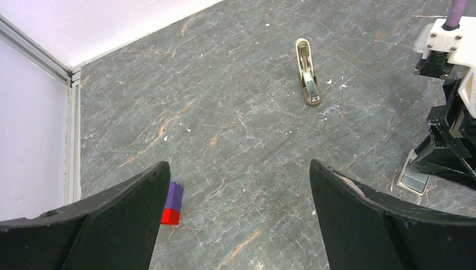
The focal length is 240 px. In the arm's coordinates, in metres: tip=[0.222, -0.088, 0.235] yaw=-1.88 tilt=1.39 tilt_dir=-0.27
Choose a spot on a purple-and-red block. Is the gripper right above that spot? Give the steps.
Purple-and-red block: pixel (170, 216)
Spot straight below the gripper: (278, 223)
Gap right in the picture ≈ -0.154 m
Gap up in the picture ≈ 0.013 m
Picture right, in the arm's axes = (cos(yaw), sin(yaw)) = (cos(-1.88), sin(-1.88)) = (-0.304, -0.953)
Picture up, in the arm's axes = (-sin(yaw), cos(yaw)) = (0.953, -0.304)
Move = gap right × picture right + gap up × picture up = -0.154 × (-0.304, -0.953) + 0.013 × (0.953, -0.304) = (0.059, 0.143) m
New position = tip + move = (0.222, -0.088) + (0.059, 0.143) = (0.281, 0.055) m
Length of the move = √(0.059² + 0.143²) = 0.155 m
Lined up (within 0.02 m)? 0.155 ≥ 0.02, so no
